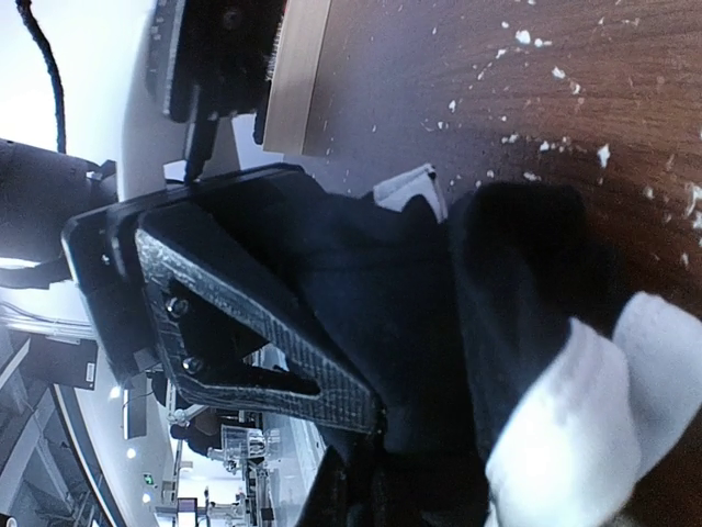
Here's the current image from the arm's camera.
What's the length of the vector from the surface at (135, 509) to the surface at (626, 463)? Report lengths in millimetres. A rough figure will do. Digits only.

4622

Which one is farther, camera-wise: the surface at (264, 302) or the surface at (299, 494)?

surface at (299, 494)

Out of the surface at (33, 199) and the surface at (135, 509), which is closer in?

surface at (33, 199)

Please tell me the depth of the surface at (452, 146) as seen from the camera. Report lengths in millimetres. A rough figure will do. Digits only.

121

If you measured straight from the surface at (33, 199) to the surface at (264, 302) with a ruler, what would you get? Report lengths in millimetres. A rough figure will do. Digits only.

127

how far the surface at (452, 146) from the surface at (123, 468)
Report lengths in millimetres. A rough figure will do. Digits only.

4158

